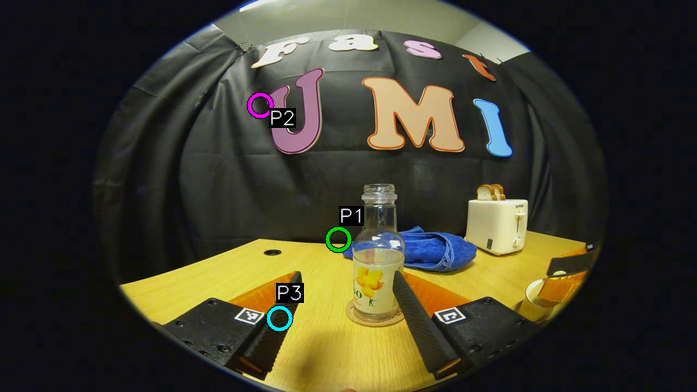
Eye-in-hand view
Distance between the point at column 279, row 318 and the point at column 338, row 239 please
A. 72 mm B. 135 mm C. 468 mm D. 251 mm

C.

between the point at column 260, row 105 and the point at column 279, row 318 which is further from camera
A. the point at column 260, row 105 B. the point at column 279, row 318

A.

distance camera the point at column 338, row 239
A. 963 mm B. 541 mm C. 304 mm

B.

